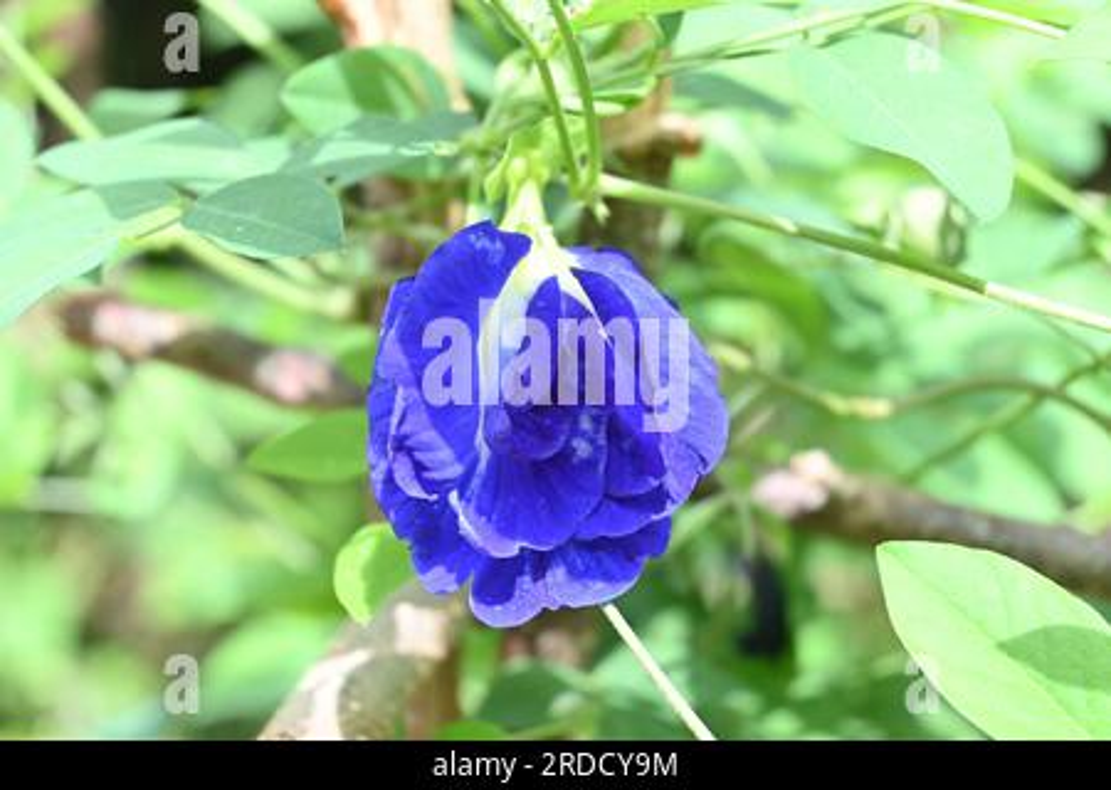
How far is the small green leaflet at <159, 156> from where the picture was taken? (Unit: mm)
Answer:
410mm.
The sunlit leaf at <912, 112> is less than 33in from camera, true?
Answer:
Yes.
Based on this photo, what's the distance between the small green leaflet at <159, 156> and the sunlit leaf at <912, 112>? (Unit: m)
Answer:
0.105m.
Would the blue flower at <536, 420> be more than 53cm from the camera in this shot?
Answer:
No.
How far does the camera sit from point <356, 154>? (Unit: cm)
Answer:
39.6cm.
